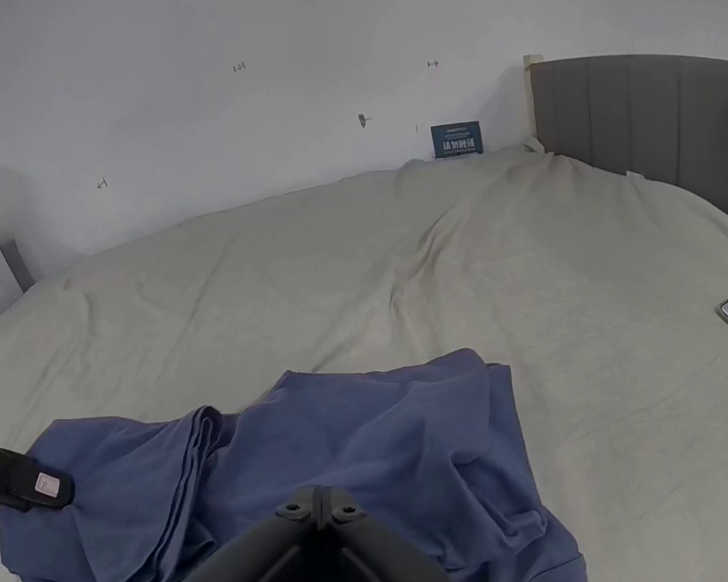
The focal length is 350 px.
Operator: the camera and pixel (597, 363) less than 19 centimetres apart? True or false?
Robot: false
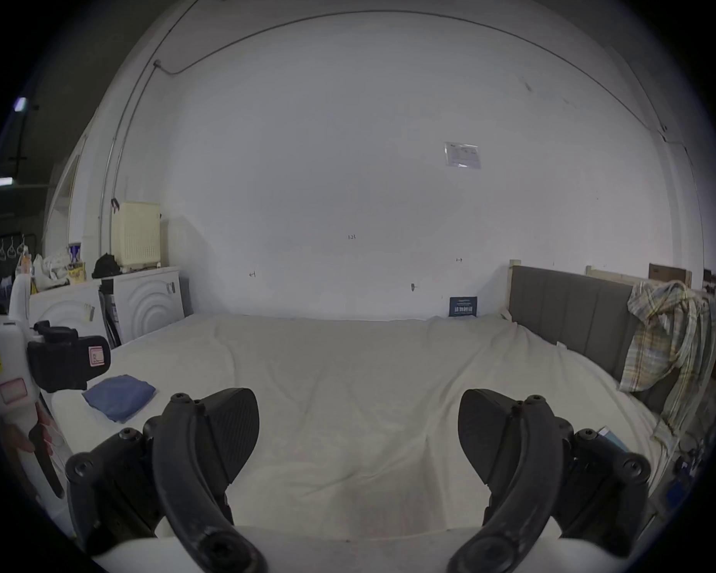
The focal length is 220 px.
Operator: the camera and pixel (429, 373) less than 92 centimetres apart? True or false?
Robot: true
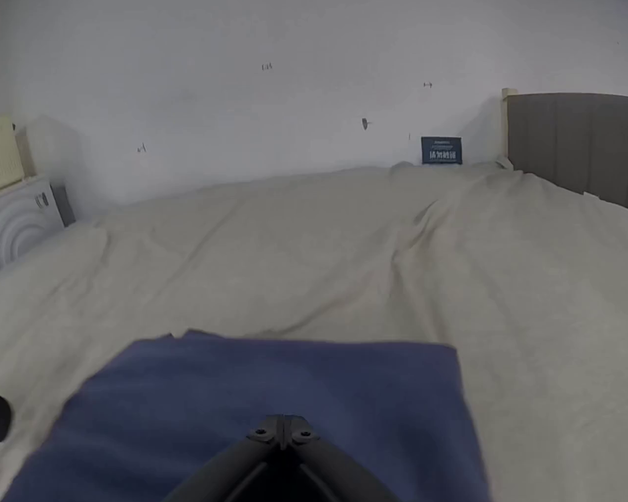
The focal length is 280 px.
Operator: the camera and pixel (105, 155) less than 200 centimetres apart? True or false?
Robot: true
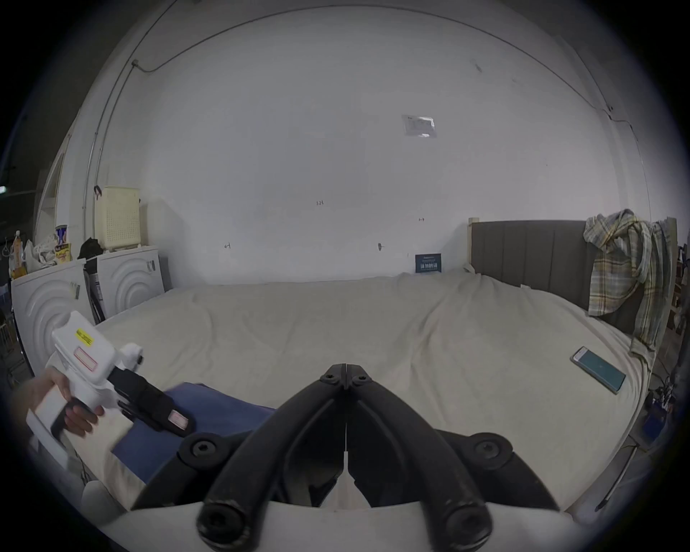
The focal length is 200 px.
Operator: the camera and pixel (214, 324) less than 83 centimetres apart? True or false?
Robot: true
